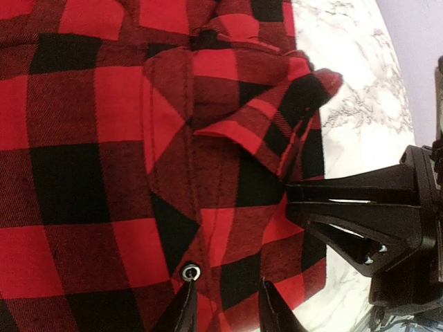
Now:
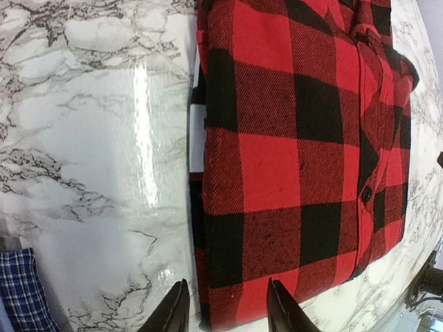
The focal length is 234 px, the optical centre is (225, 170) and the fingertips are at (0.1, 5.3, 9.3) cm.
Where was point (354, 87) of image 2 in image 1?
[133, 133]
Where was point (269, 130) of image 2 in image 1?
[11, 221]
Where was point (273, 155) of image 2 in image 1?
[18, 247]
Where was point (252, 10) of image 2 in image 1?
out of view
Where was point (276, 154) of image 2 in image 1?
[22, 246]
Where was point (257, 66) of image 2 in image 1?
out of view
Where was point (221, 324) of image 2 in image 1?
out of view
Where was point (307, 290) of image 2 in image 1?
out of view
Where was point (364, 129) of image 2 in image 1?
[157, 191]
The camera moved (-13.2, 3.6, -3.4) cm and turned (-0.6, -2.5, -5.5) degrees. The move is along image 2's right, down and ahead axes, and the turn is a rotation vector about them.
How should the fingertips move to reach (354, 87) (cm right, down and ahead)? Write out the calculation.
Match in image 1: (133, 133)
Lens distortion: too large to triangulate
Depth by eye ≈ 14.3 cm
Right of the camera ≈ 9.2 cm
Down from the camera ≈ -6.0 cm
Offset = (right, down, depth) − fingertips = (9.2, -6.0, 14.3) − (0.1, 5.3, 9.3) = (9.1, -11.3, 5.0) cm
Would the fingertips close on that exact spot? no
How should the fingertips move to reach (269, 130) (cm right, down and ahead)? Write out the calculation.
Match in image 1: (11, 221)
Lens distortion: too large to triangulate
Depth by eye ≈ 12.2 cm
Right of the camera = (x − centre x) × depth ÷ focal length = (269 − 225) × 12.2 ÷ 234 = 2.3 cm
Down from the camera = (y − centre y) × depth ÷ focal length = (130 − 170) × 12.2 ÷ 234 = -2.1 cm
Offset = (right, down, depth) − fingertips = (2.3, -2.1, 12.2) − (0.1, 5.3, 9.3) = (2.2, -7.4, 2.9) cm
Would the fingertips close on that exact spot? no
